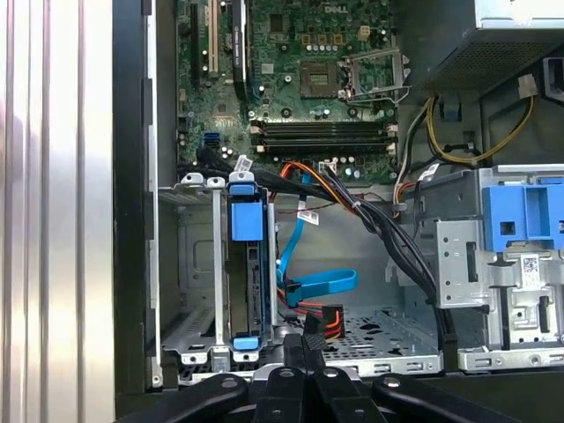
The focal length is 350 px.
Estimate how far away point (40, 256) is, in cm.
38.6
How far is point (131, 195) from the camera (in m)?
0.222
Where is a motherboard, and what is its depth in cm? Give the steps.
Position in the image: (286, 79)
Edge pixels: (179, 92), (405, 92)
Apparent size = 405 − 179 = 226 px
Physical size ≈ 24.7 cm
Distance from the camera = focal length × physical size / apparent size = 350 × 24.7 / 226 = 38.3 cm
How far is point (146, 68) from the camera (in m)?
0.233
